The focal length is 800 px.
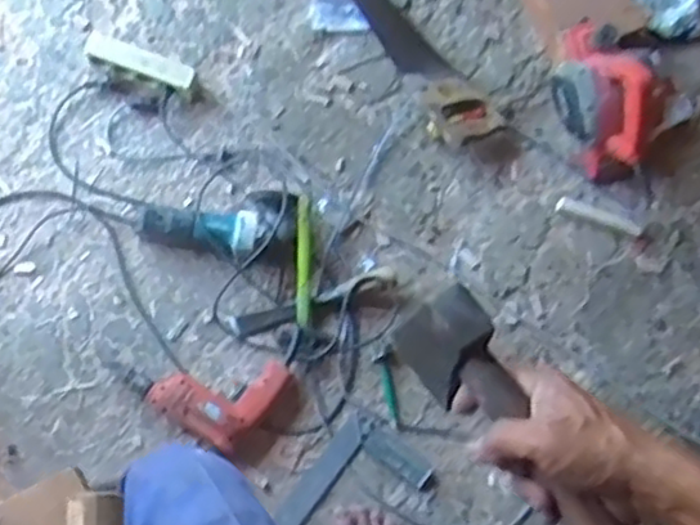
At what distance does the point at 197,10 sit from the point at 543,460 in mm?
1158

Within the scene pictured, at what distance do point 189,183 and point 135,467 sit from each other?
808mm

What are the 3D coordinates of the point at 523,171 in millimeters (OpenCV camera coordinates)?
(295, -156, 1485)

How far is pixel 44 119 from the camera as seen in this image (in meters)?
1.341

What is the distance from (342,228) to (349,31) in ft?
1.170

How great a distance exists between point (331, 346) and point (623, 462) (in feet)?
2.773

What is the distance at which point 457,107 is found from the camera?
1.431 metres

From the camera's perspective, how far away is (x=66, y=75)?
4.491ft

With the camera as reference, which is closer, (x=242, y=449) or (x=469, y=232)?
(x=242, y=449)

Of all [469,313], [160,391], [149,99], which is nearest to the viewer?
[469,313]

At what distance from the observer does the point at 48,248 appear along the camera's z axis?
1.283 meters

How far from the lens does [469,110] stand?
1.442 m

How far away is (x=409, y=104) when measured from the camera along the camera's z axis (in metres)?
1.448

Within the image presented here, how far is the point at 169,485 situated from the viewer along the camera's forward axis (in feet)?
1.834

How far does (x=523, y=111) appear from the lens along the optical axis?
151.5cm

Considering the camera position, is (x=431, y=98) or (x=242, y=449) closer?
(x=242, y=449)

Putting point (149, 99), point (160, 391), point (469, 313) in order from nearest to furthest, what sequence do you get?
point (469, 313)
point (160, 391)
point (149, 99)

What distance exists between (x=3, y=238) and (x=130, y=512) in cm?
86.2

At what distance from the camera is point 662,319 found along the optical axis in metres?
1.438

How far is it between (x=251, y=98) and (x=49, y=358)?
0.570 metres

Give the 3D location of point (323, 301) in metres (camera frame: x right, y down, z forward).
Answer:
(-0.049, 0.067, 1.329)

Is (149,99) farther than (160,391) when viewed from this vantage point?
Yes

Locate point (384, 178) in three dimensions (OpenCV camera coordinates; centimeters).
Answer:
(5.2, -14.4, 142.9)
